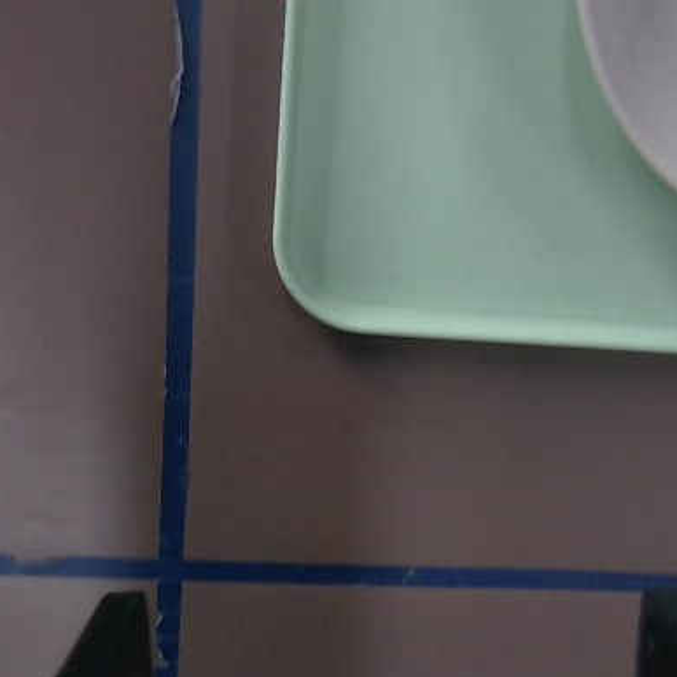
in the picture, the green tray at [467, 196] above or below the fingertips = above
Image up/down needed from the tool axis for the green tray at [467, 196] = up
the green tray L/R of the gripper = right
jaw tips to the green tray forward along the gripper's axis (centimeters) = 17
